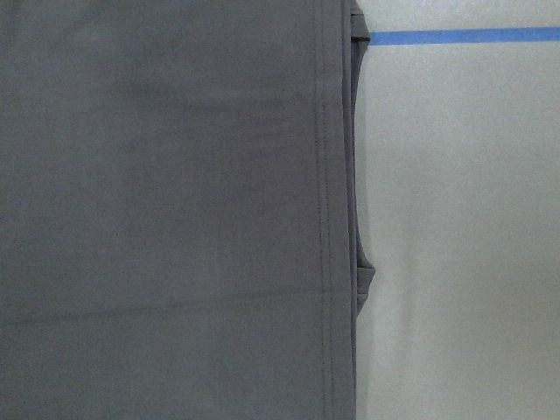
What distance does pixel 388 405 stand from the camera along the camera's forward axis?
0.286 m

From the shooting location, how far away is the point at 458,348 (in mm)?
283

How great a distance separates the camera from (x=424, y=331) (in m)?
0.286

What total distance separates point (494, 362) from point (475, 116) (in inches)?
6.80

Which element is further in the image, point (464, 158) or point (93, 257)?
point (93, 257)

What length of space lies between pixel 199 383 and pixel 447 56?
300mm

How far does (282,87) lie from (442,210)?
5.81 inches

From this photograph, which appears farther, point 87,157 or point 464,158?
point 87,157

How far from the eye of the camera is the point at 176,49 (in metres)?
0.316

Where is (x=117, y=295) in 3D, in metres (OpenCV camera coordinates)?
(-0.126, 0.067, 0.312)

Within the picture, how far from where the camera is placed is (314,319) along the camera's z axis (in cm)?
29.3

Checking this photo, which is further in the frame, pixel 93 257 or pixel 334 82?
pixel 93 257

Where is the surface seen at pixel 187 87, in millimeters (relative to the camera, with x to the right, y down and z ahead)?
(-72, -93, 313)

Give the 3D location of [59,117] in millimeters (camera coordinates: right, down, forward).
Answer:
(-178, -73, 325)

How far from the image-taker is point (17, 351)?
320mm

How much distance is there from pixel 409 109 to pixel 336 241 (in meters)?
0.109

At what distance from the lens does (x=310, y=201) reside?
0.297m

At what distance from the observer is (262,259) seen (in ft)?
0.984

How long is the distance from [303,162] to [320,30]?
0.324 ft

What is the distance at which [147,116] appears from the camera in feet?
1.035

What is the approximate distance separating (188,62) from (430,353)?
0.920 feet
